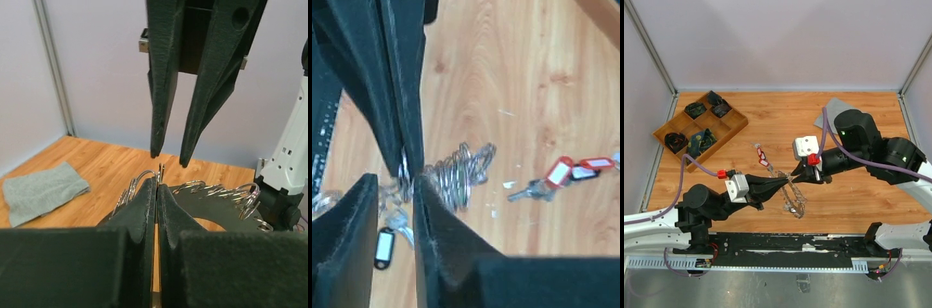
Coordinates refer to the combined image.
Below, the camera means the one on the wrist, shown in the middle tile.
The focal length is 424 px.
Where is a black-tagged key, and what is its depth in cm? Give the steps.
Position in the image: (385, 247)
Edges: (381, 270), (388, 228)
Apparent span = √((388 − 381)² + (270 − 228)²) = 43 px
True span ≈ 4.8 cm
Distance = focal length × true span / apparent span = 424 × 4.8 / 43 = 47.3 cm
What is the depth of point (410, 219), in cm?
50.2
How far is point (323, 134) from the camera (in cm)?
51.0
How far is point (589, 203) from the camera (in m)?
0.542
